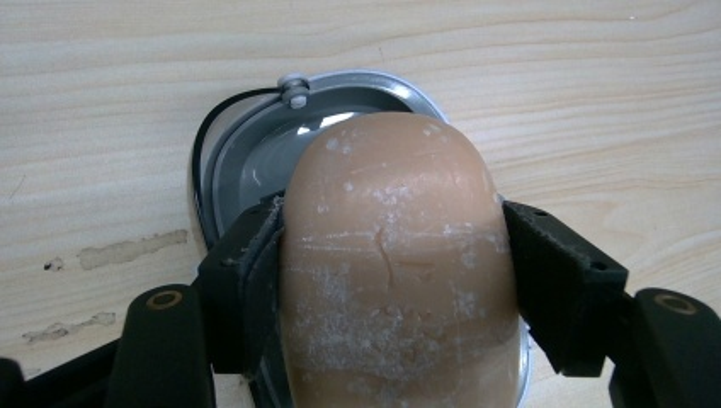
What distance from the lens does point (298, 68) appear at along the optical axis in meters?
0.172

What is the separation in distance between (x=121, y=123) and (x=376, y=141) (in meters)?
0.121

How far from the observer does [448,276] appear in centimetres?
7.6

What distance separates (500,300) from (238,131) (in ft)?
0.319

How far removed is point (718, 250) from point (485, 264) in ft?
0.718

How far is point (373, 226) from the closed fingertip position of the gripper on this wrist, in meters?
0.036

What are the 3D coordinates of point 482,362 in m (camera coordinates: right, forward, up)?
(0.026, 0.076, -0.033)

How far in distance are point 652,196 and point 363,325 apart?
0.690 feet

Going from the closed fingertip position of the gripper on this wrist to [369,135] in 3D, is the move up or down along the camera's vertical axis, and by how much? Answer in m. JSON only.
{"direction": "up", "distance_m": 0.023}

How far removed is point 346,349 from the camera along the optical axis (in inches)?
2.93

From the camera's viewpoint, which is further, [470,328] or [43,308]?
[43,308]

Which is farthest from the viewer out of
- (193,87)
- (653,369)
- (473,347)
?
(193,87)

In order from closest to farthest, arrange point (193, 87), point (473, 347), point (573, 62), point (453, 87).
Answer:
point (473, 347), point (193, 87), point (453, 87), point (573, 62)

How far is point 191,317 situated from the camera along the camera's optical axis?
2.44 inches

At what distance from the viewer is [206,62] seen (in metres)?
0.163

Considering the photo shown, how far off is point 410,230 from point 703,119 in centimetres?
25.6

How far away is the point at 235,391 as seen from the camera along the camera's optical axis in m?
0.129

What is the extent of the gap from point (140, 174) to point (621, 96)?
0.256 m

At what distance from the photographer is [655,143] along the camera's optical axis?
212mm

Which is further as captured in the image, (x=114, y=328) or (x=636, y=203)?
(x=636, y=203)

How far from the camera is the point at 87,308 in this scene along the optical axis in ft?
0.445

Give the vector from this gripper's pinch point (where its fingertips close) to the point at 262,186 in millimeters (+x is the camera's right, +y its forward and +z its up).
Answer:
(-48, 29, 13)

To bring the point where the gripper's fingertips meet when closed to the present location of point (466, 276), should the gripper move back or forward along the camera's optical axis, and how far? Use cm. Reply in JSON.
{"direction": "back", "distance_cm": 3.5}

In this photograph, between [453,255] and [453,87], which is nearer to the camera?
[453,255]

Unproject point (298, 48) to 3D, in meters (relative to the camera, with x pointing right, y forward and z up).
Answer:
(-0.029, 0.174, 0.073)

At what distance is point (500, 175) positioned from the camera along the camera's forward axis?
0.184 meters

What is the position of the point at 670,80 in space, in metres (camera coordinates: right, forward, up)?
(0.192, 0.225, 0.076)
